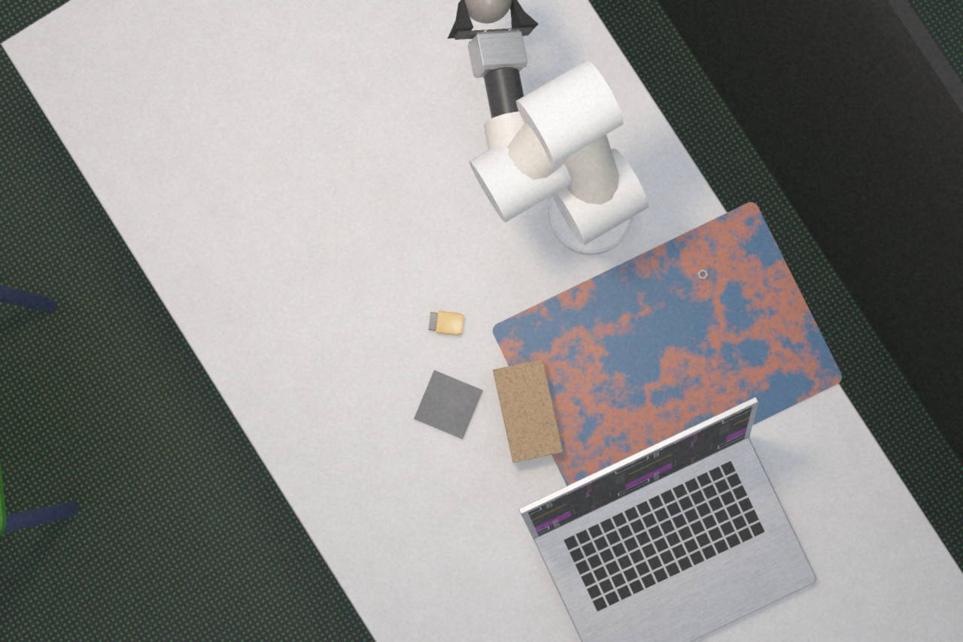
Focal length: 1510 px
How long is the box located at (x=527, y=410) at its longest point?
0.13 meters
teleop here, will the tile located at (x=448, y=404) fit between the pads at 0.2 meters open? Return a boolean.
True
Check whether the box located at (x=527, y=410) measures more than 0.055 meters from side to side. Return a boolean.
True
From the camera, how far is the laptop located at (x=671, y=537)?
2.14 meters
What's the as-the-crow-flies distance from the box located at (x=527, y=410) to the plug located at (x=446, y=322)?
0.17 meters
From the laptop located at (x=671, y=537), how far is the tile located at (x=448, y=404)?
0.37 meters
